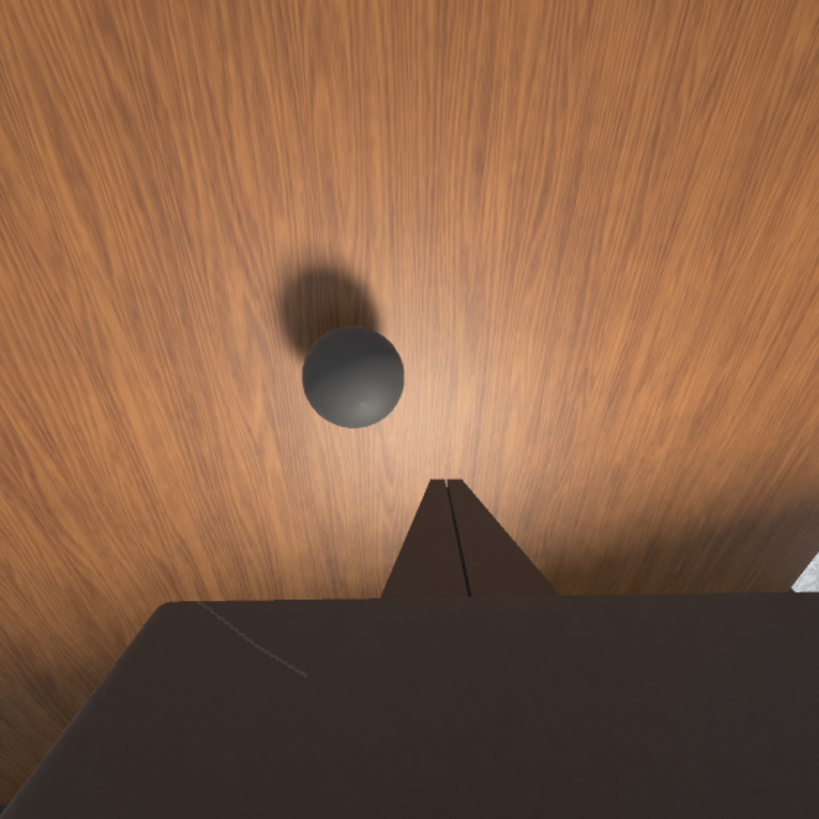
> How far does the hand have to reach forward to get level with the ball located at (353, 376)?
Approximately 13 cm.
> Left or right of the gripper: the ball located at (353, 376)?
It's left for the ball located at (353, 376).
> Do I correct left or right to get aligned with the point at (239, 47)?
Left for the point at (239, 47).
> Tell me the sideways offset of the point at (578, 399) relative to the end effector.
Something like 14 cm right.
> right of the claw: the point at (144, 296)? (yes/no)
No.
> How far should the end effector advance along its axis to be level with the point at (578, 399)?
26 cm.
